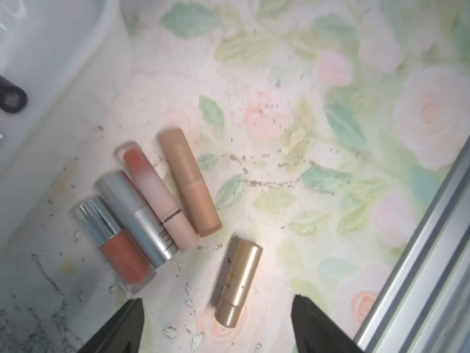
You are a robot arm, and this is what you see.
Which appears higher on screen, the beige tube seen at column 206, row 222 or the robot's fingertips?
the beige tube seen at column 206, row 222
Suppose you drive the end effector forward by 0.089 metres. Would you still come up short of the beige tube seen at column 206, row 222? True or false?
false
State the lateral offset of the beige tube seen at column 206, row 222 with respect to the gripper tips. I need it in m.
left 0.008 metres
